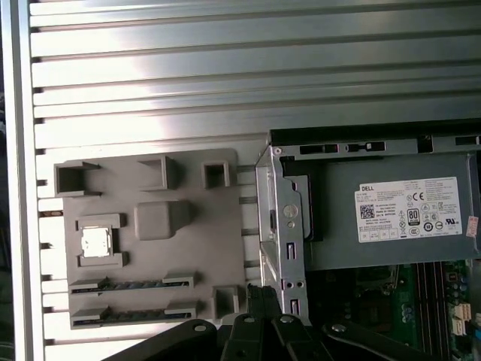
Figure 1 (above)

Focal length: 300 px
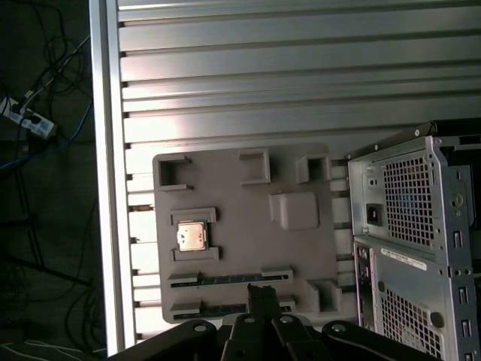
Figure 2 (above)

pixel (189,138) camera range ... 0.376 metres
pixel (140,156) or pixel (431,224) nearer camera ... Pixel (431,224)
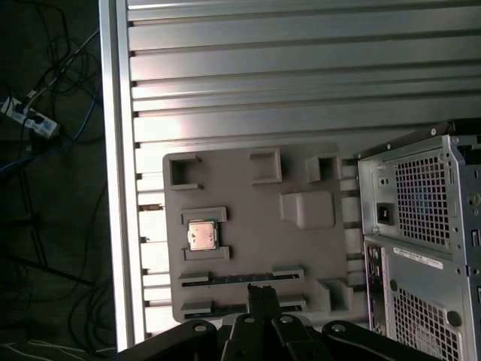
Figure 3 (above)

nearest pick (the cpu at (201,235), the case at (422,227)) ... The case
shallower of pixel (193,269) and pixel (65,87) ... Pixel (193,269)
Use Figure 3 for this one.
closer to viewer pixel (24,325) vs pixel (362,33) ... Pixel (362,33)
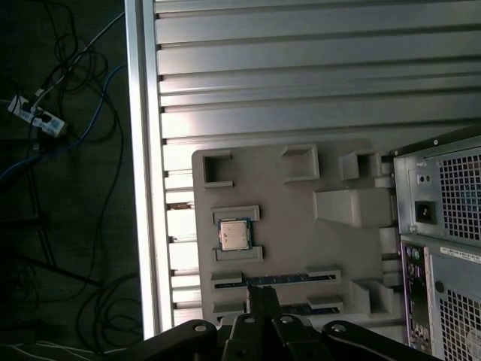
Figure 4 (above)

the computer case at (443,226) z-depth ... 0.295 metres
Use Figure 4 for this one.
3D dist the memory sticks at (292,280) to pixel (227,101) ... 0.225 metres
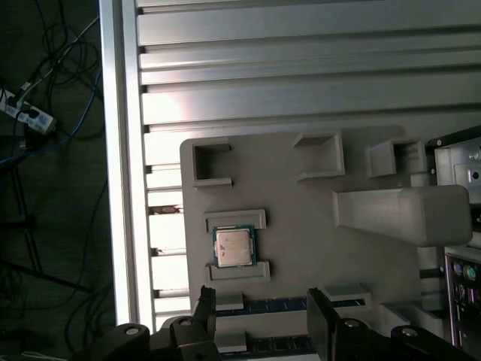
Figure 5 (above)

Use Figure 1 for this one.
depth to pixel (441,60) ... 0.383 metres
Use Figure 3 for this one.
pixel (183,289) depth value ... 0.361 metres
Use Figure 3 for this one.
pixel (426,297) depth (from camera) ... 0.244 metres
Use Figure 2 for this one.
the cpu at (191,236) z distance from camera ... 0.350 metres
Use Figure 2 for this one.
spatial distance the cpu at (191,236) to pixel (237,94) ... 0.186 metres
